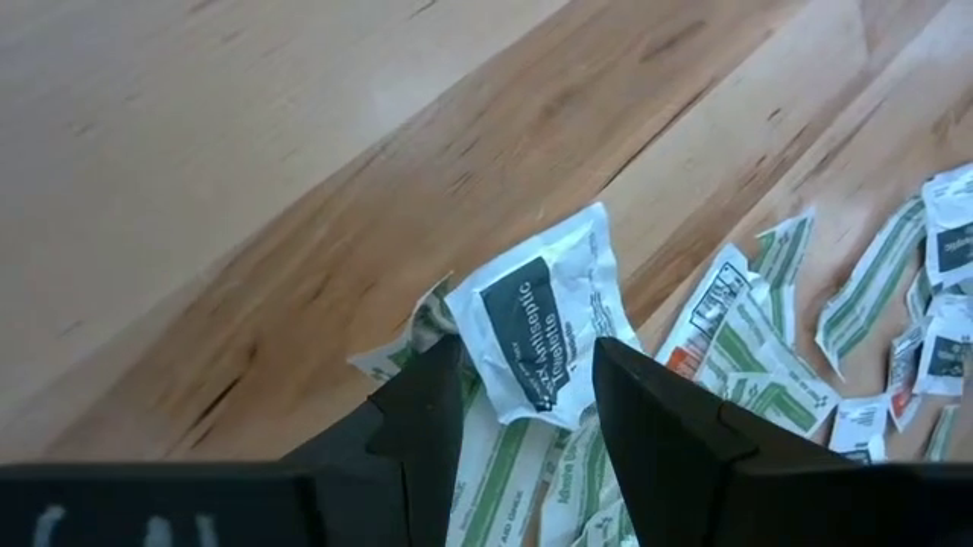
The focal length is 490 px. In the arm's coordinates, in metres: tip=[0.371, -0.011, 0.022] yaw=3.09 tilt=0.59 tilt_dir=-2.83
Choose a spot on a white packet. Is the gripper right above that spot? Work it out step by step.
White packet: at (541, 328)
Spot straight below the gripper: (508, 351)
Error right in the image: about 0.010 m
Error up in the image: about 0.005 m
Image right, in the arm's axes = (cos(yaw), sin(yaw)) = (cos(3.09), sin(3.09)) = (-0.999, 0.052)
Image up, in the arm's axes = (-sin(yaw), cos(yaw)) = (-0.052, -0.999)
Move = error right * image right + error up * image up = 0.010 * (-0.999, 0.052) + 0.005 * (-0.052, -0.999) = (-0.010, -0.004) m
Target = tip + move = (0.371, -0.011) + (-0.010, -0.004) = (0.361, -0.015) m
Distance to move = sqrt((-0.010)^2 + (-0.004)^2) = 0.011 m
Lined up (within 0.02 m)? 0.011 < 0.02, so yes
